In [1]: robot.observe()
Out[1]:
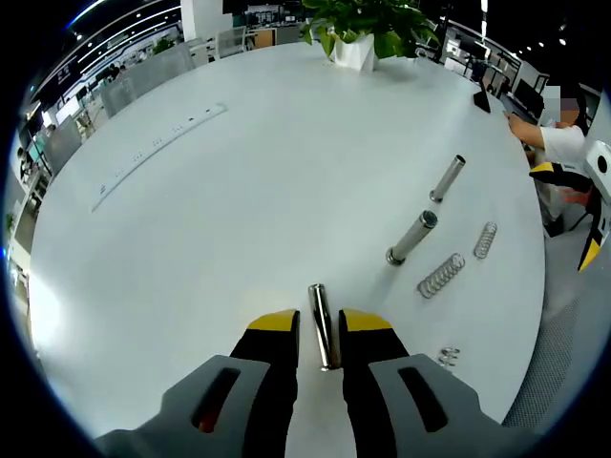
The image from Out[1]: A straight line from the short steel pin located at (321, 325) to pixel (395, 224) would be 107 millimetres long.
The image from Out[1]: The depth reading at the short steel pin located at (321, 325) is 119 millimetres.
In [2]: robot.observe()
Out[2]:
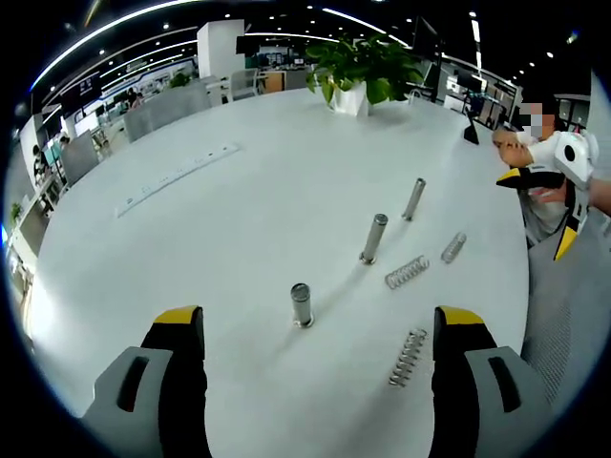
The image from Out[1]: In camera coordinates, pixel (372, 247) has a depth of 157 millimetres.
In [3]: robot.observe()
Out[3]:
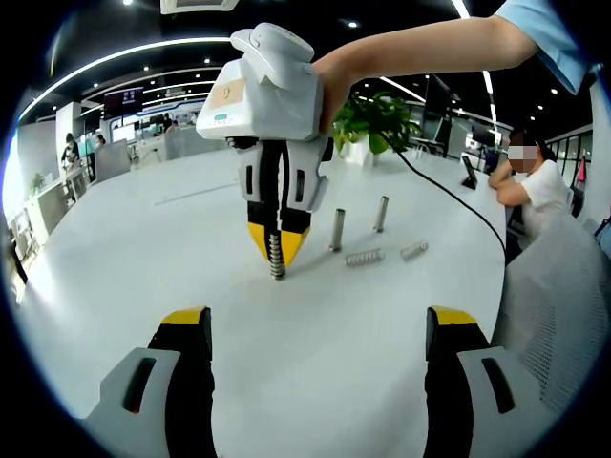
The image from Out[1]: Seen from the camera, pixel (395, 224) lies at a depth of 169 millimetres.
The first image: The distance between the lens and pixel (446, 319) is 123 millimetres.
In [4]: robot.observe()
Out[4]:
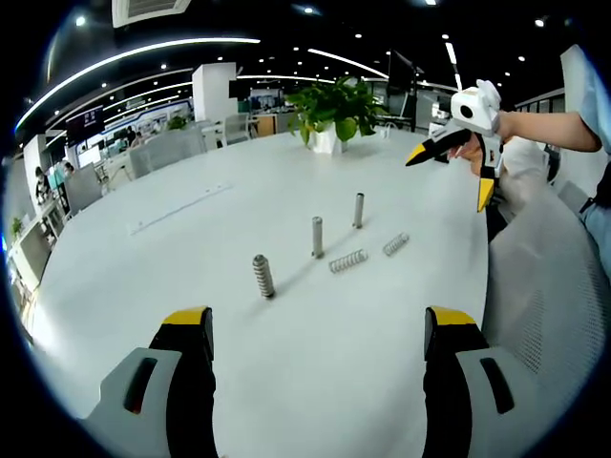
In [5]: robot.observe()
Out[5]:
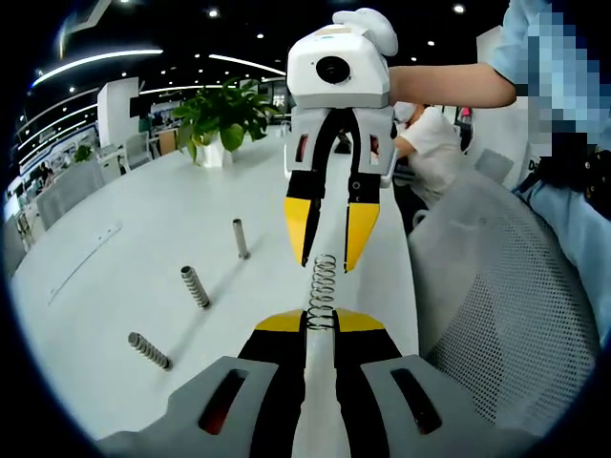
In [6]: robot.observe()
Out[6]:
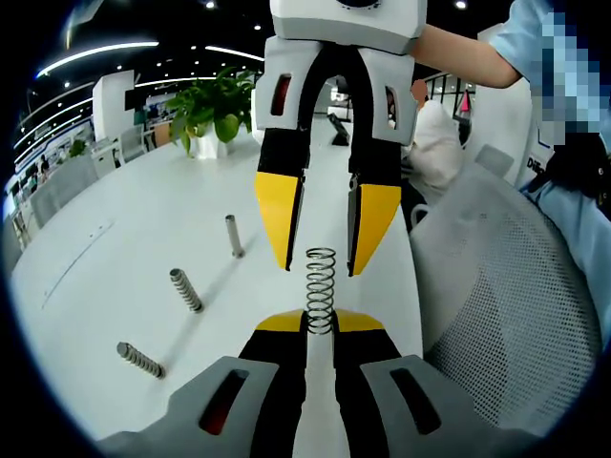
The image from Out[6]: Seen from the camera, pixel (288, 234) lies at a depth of 93 millimetres.
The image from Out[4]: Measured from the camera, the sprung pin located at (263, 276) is 192 millimetres away.
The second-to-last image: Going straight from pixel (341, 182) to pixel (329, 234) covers 235 millimetres.
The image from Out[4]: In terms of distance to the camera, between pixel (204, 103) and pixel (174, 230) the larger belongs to pixel (204, 103).
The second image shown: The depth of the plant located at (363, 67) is 417 millimetres.
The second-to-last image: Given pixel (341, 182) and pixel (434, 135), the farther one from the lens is pixel (434, 135).
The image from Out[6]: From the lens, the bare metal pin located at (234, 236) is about 227 millimetres away.
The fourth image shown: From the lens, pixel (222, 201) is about 419 millimetres away.
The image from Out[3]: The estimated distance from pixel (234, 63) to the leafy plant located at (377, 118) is 614 millimetres.
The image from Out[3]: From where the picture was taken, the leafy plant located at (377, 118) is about 584 millimetres away.
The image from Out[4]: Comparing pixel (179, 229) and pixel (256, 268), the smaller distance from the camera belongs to pixel (256, 268).
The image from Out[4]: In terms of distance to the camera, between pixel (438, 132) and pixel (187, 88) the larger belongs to pixel (187, 88).
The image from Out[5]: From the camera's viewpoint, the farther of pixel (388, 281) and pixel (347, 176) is pixel (347, 176).
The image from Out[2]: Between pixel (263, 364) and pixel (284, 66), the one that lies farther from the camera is pixel (284, 66).
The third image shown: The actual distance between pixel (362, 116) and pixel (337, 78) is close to 539 millimetres.
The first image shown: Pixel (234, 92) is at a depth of 333 millimetres.
